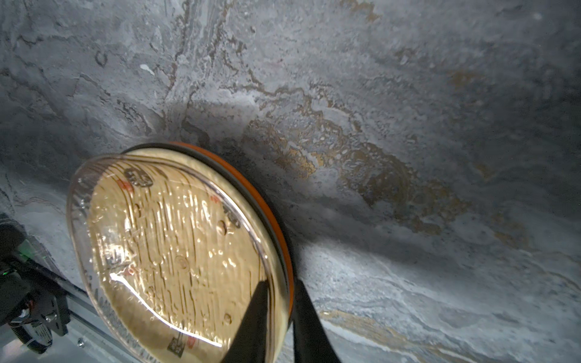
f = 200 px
the spot at pixel [169, 241] depth value	13.4cm
the spot at pixel [395, 197]–the spot at pixel [169, 241] distance	14.0cm
extra depth of the spot at pixel [91, 237] over the spot at pixel [381, 95]	4.3cm
straight-line distance the spot at pixel [505, 257] to the spot at pixel [91, 237]	24.2cm
which farther the spot at pixel [395, 197] vs the spot at pixel [107, 184]	the spot at pixel [107, 184]
the spot at pixel [107, 184]–the spot at pixel [94, 273] distance	7.0cm
